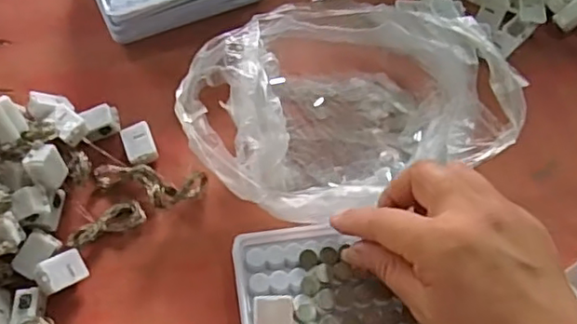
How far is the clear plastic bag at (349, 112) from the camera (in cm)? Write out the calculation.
Edge pixels: (199, 160), (495, 44)
True size ≈ 21.5 cm
Apparent size = sqrt((495 - 199)^2 + (160 - 44)^2) = 318 px
Focal length ≈ 610 px
Distance = focal length * true size / apparent size = 610 * 21.5 / 318 = 41.2 cm
